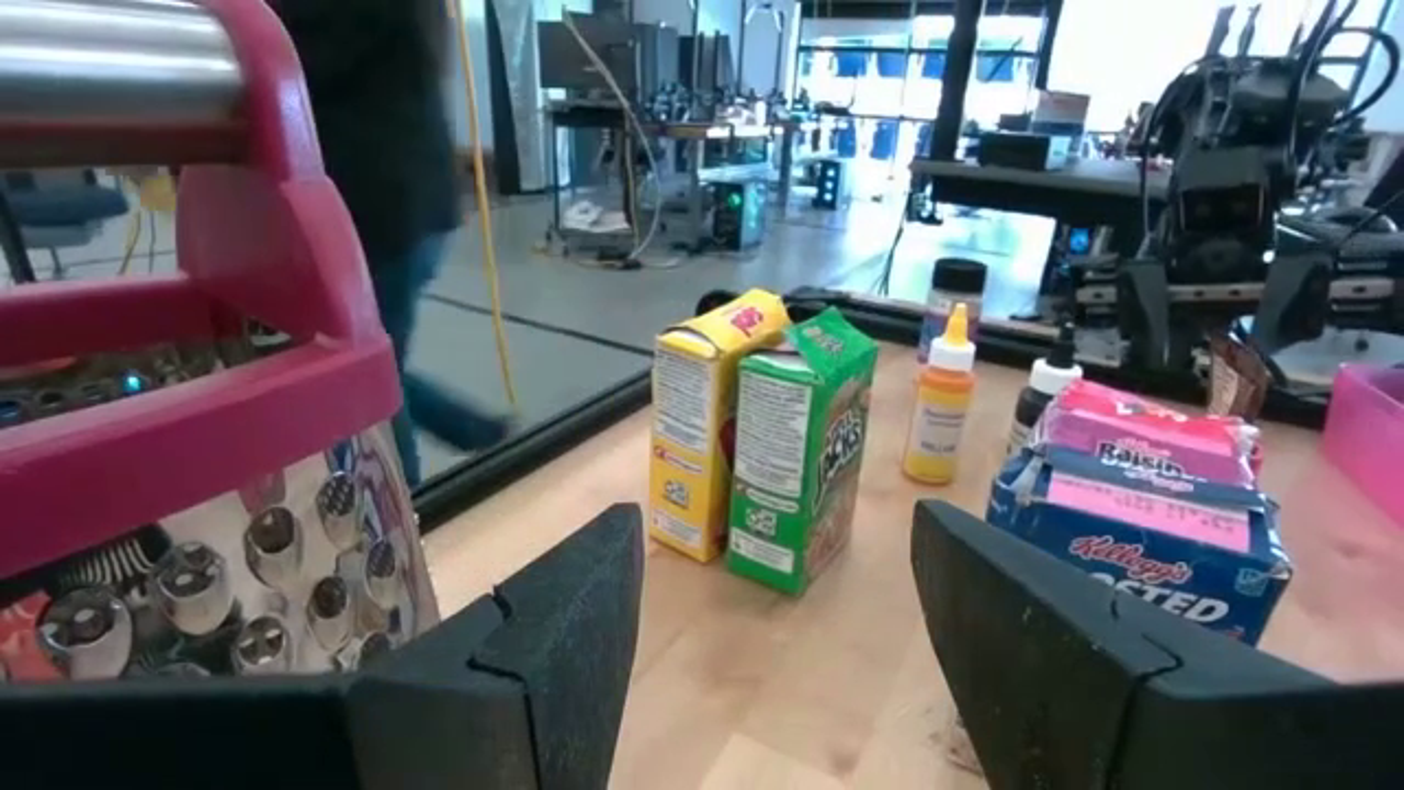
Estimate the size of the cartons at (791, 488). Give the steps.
True span ≈ 13.6 cm
Edge pixels: (779, 590), (813, 318)
Span in pixels = √((813 - 779)² + (590 - 318)²) = 274 px
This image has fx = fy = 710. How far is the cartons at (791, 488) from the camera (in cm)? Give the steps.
Distance = focal length · true span / span in pixels = 710 · 13.6 / 274 = 35.2 cm
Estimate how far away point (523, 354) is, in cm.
313.3
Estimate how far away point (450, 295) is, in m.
3.948
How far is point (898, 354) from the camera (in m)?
0.706
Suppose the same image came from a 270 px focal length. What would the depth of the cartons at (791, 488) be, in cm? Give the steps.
Distance = focal length · true span / span in pixels = 270 · 13.6 / 274 = 13.4 cm
